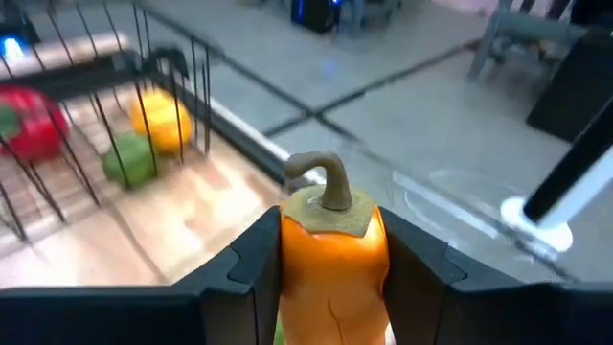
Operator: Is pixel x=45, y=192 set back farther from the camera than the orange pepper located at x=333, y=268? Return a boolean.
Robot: True
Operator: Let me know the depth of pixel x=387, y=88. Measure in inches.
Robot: About 92.3 in.
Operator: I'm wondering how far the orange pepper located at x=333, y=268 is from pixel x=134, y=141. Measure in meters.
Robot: roughly 0.289 m
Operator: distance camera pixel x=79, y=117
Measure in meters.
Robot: It's about 0.385 m away.
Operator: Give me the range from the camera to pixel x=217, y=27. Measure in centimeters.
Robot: About 297.1 cm from the camera.
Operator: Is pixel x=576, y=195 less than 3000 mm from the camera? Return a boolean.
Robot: True
